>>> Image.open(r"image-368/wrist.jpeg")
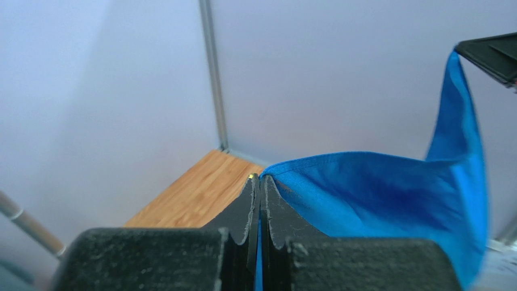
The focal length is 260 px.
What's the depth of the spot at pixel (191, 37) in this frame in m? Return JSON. {"result_m": 0.849}
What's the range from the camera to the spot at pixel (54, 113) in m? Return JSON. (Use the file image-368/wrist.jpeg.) {"result_m": 0.580}
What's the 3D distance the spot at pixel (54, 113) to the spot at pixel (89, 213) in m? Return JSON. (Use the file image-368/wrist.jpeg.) {"result_m": 0.303}
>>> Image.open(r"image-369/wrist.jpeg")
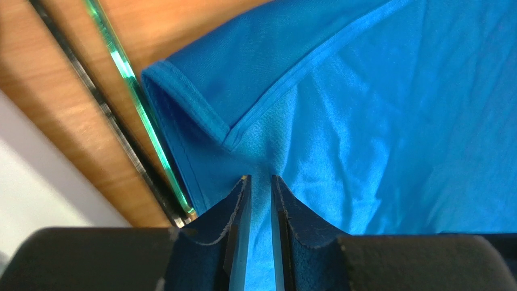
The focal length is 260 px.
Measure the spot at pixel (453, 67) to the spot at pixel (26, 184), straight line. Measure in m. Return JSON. {"result_m": 0.271}
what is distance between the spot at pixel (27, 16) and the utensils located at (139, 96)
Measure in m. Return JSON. {"result_m": 0.044}
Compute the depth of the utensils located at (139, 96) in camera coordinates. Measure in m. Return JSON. {"result_m": 0.116}
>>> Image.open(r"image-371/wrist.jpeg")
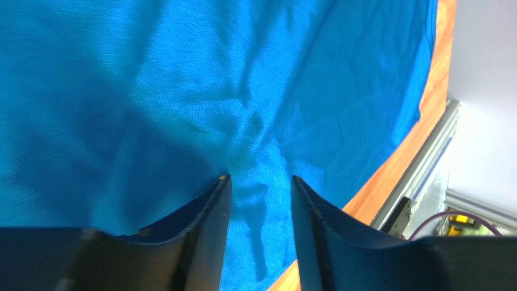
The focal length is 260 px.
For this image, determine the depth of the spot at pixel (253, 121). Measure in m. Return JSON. {"result_m": 0.154}
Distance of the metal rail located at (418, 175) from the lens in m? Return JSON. {"result_m": 0.430}
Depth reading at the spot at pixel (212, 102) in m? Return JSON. {"result_m": 0.132}
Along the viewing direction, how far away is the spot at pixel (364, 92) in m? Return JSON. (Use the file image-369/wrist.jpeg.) {"result_m": 0.170}
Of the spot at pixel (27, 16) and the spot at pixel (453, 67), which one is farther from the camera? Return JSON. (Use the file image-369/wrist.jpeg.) {"result": "spot at pixel (453, 67)"}
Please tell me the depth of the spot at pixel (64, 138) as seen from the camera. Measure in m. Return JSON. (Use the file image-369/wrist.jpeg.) {"result_m": 0.108}
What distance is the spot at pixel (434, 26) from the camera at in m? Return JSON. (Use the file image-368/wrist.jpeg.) {"result_m": 0.585}
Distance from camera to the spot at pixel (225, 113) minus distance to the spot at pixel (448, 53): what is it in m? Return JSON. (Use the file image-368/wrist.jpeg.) {"result_m": 0.506}
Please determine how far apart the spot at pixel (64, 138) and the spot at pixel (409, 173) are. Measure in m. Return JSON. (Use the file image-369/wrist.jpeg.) {"result_m": 0.236}
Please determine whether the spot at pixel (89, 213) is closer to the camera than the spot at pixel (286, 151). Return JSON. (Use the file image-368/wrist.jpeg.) {"result": true}
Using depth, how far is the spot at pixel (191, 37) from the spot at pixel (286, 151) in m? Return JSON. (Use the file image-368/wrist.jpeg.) {"result_m": 0.533}
